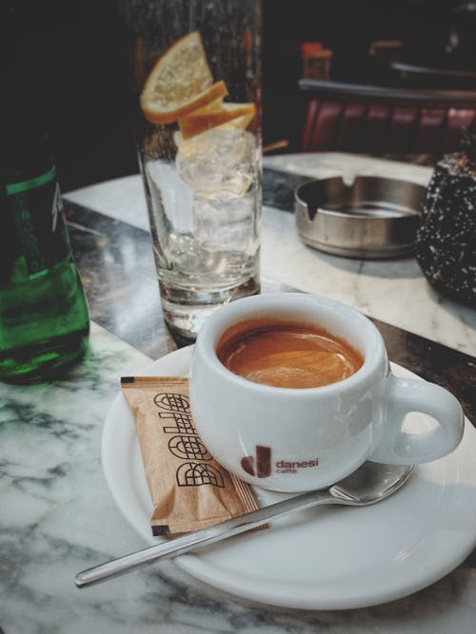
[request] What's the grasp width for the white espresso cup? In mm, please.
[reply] Roughly 60 millimetres.
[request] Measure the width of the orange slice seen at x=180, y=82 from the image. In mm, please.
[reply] My estimate is 38 millimetres.
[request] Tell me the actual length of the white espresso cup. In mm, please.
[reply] Looks like 86 millimetres.
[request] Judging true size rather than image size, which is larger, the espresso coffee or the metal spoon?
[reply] bigger is the metal spoon
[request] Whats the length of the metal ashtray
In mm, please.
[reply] My estimate is 66 millimetres.
